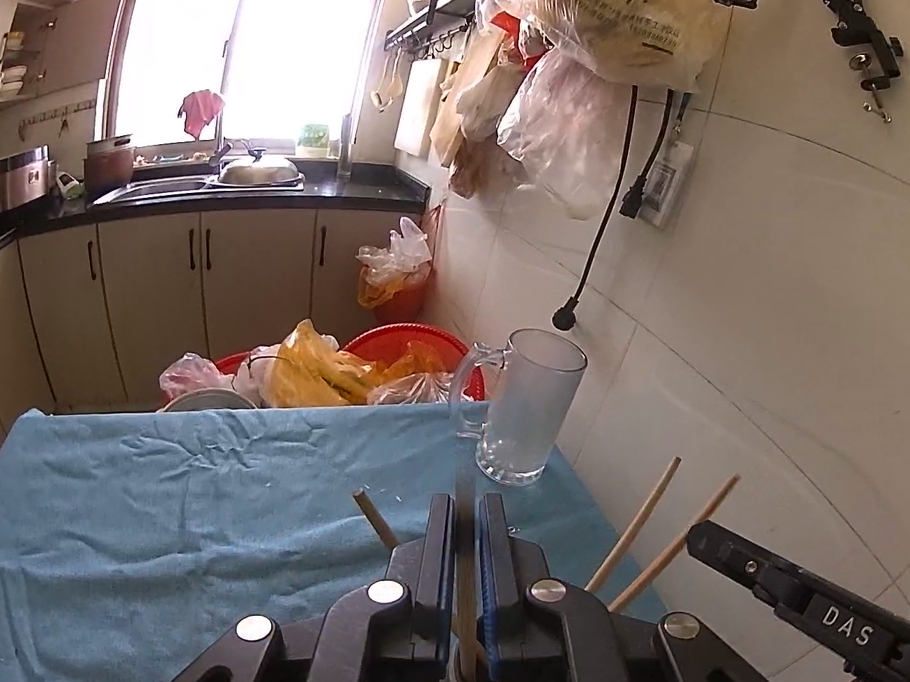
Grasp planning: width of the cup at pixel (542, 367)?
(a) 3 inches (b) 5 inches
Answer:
b
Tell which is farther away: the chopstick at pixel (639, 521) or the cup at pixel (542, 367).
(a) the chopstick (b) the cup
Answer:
b
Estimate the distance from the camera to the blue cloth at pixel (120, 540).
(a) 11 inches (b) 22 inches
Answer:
a
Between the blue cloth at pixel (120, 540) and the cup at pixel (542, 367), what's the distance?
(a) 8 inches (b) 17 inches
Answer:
b
